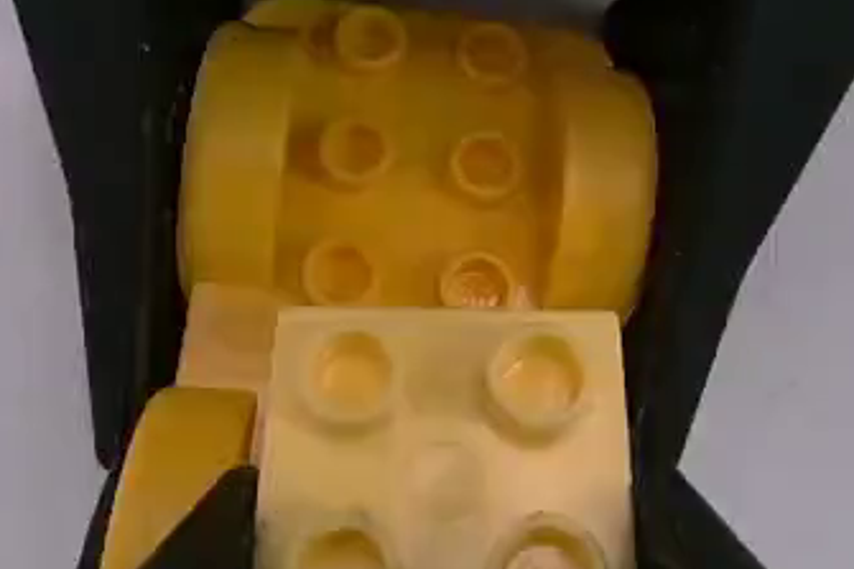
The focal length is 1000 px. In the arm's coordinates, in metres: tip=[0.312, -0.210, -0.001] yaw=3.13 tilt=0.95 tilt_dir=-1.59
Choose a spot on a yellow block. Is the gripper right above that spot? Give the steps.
Yellow block: pixel (447, 557)
Where the gripper would land: (447, 514)
Gap right in the image ≈ 0.000 m
Gap up in the image ≈ -0.005 m
Image right, in the arm's axes = (cos(yaw), sin(yaw)) = (cos(3.13), sin(3.13)) = (-1.000, 0.012)
Image up, in the arm's axes = (-sin(yaw), cos(yaw)) = (-0.012, -1.000)
Move = gap right · image right + gap up · image up = 0.000 · (-1.000, 0.012) + (-0.005) · (-0.012, -1.000) = (0.000, 0.005) m
New position = tip + move = (0.312, -0.210) + (0.000, 0.005) = (0.312, -0.205) m
Length of the move = √(0.000² + 0.005²) = 0.005 m
Lined up (within 0.02 m)? 0.005 < 0.02, so yes
